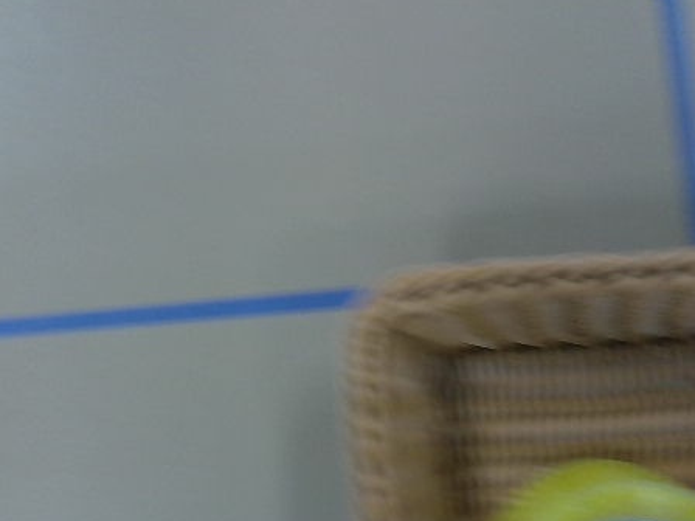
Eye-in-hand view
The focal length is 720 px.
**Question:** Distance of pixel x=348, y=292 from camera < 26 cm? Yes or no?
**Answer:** no

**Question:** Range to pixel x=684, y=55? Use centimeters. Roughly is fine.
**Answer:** 36 cm

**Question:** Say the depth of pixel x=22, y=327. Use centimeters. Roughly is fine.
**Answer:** 38 cm

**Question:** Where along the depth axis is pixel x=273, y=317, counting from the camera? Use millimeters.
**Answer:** 365 mm

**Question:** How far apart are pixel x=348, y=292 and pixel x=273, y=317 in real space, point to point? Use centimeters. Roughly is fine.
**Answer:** 4 cm

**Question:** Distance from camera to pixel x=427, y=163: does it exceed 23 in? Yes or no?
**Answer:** no

